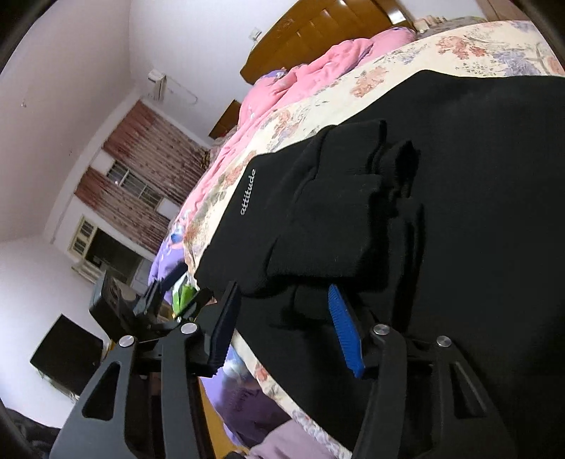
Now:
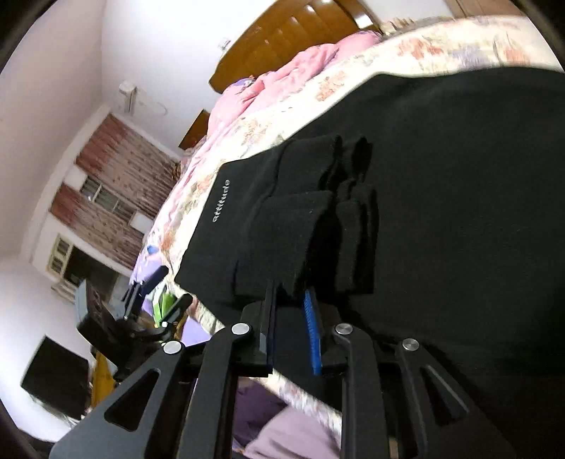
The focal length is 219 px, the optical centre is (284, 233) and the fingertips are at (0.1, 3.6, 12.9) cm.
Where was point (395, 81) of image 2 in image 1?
[442, 79]
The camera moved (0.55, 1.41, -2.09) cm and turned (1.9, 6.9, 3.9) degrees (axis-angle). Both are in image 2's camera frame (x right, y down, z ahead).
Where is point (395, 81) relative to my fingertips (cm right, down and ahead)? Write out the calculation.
Match in image 1: (442, 79)
Lens distortion: too large to triangulate
Estimated depth: about 15.8 cm
Right of the camera: about 11.1 cm
Down from the camera: about -15.3 cm
From the fingertips = (right, down, depth) - fingertips = (11.1, -15.3, 15.8) - (0.1, 3.6, 12.9) = (11.0, -18.9, 2.9) cm
Between the fingers? no
